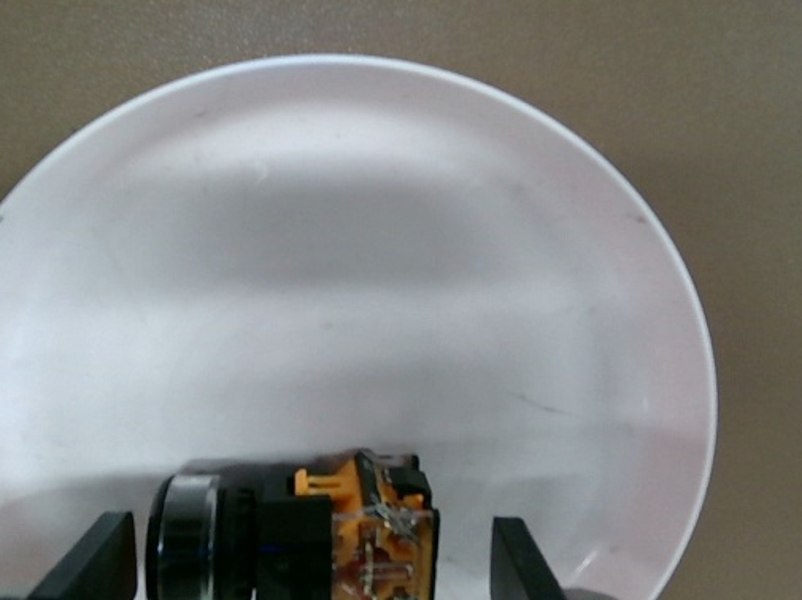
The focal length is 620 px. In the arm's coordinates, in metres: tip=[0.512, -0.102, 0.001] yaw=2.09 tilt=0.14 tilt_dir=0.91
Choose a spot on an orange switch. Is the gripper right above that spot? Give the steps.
Orange switch: at (300, 562)
Where the gripper would land: (319, 532)
Gap right in the image ≈ -0.004 m
Gap up in the image ≈ 0.008 m (measured parallel to the ground, though from here the point appears below the landing spot)
Image right, in the arm's axes = (cos(yaw), sin(yaw)) = (cos(2.09), sin(2.09)) = (-0.496, 0.868)
Image up, in the arm's axes = (-sin(yaw), cos(yaw)) = (-0.868, -0.496)
Move = gap right · image right + gap up · image up = -0.004 · (-0.496, 0.868) + 0.008 · (-0.868, -0.496) = (-0.005, -0.007) m
New position = tip + move = (0.512, -0.102) + (-0.005, -0.007) = (0.507, -0.109) m
Distance to move = √((-0.005)² + (-0.007)²) = 0.009 m
Lined up (within 0.02 m)? 0.009 < 0.02, so yes
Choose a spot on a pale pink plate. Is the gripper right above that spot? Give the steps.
Pale pink plate: at (326, 276)
Where the gripper would land: (319, 532)
Gap right in the image ≈ 0.005 m
Gap up in the image ≈ 0.069 m
Image right, in the arm's axes = (cos(yaw), sin(yaw)) = (cos(2.09), sin(2.09)) = (-0.496, 0.868)
Image up, in the arm's axes = (-sin(yaw), cos(yaw)) = (-0.868, -0.496)
Move = gap right · image right + gap up · image up = 0.005 · (-0.496, 0.868) + 0.069 · (-0.868, -0.496) = (-0.062, -0.030) m
New position = tip + move = (0.512, -0.102) + (-0.062, -0.030) = (0.450, -0.132) m
Distance to move = √((-0.062)² + (-0.030)²) = 0.069 m
Lined up (within 0.02 m)? 0.069 ≥ 0.02, so no
